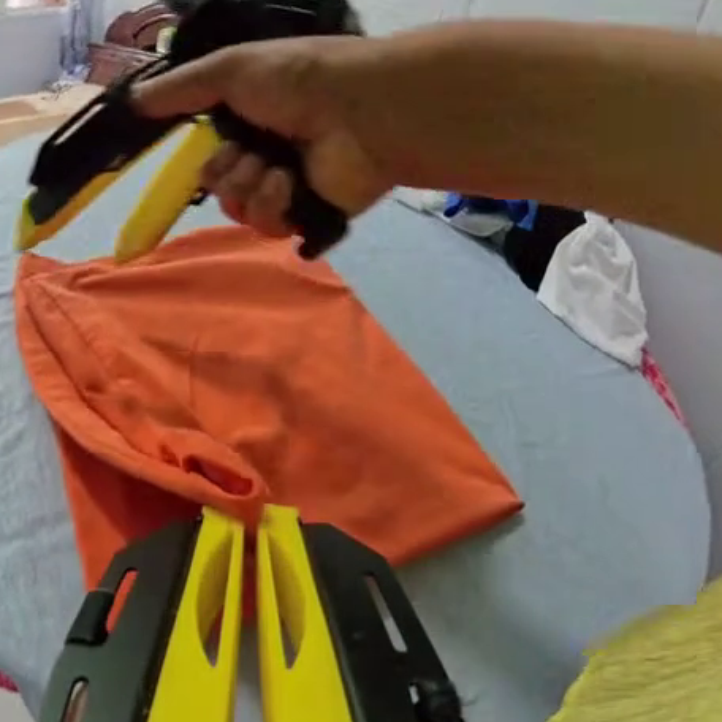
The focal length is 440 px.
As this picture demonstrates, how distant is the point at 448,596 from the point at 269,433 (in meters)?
0.198

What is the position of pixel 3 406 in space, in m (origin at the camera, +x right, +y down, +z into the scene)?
(-0.299, 0.017, 0.302)

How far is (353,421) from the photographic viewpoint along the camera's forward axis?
0.409 metres

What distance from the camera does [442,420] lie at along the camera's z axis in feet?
1.540

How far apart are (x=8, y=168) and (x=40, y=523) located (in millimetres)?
827

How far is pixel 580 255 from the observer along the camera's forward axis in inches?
36.11

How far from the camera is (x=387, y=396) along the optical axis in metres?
0.459

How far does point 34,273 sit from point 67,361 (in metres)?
0.165

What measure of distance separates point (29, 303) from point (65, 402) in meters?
0.148

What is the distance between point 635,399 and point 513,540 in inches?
21.69

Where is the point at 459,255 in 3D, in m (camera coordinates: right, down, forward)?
(0.200, -0.216, 0.918)

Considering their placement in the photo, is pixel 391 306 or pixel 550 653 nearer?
pixel 550 653

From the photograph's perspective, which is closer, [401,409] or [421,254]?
[401,409]

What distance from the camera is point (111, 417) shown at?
30.3 centimetres

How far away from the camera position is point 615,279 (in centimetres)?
90.5

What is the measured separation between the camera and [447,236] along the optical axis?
986 mm

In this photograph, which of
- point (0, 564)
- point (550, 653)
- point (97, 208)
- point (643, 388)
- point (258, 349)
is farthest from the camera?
point (643, 388)

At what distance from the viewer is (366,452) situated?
387 mm

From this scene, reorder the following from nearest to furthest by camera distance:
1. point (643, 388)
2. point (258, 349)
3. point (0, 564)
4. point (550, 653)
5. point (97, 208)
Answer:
point (0, 564) < point (550, 653) < point (258, 349) < point (97, 208) < point (643, 388)

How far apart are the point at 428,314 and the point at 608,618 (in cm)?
44.9

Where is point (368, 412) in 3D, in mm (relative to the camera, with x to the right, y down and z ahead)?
(7, 48, 428)

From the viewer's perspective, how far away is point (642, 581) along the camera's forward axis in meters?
0.430

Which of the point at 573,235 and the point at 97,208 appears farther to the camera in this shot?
the point at 573,235
